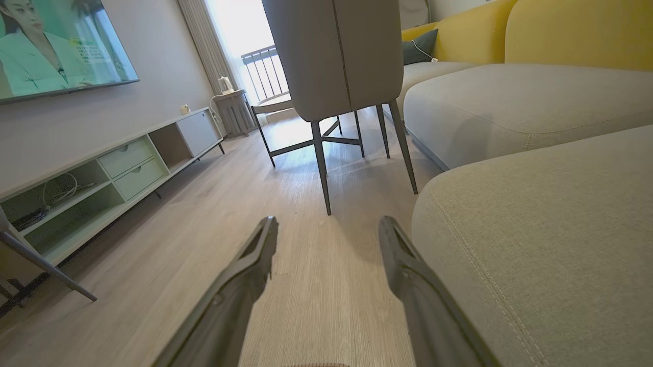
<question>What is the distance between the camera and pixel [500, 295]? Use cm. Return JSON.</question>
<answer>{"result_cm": 26.4}</answer>
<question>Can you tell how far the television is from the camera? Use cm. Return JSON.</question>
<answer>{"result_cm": 156.1}</answer>
